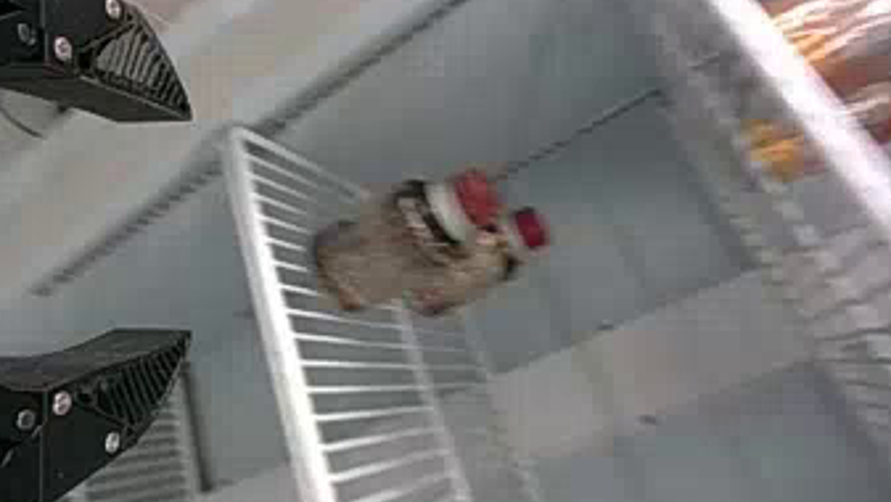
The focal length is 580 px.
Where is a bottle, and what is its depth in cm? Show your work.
Position in the image: (379, 249)
Endpoints: (324, 284), (493, 185)
Span in the image = sqrt((493 - 324)**2 + (284 - 185)**2) = 196 px
True span ~ 12.8 cm
Depth = focal length * true span / span in the image = 580 * 12.8 / 196 = 37.9 cm
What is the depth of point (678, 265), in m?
0.549
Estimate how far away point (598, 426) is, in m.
0.545
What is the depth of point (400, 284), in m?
0.380
